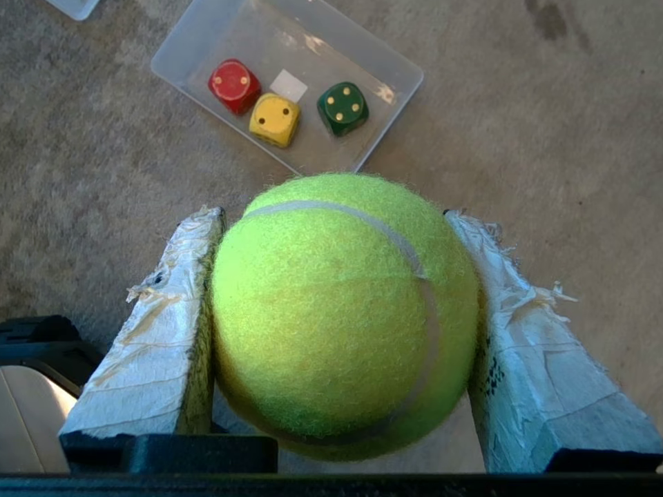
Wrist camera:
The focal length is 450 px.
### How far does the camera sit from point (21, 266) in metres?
0.557 metres

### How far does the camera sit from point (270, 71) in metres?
0.569 metres

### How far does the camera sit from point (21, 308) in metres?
0.558 metres

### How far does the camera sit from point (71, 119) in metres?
0.556 metres

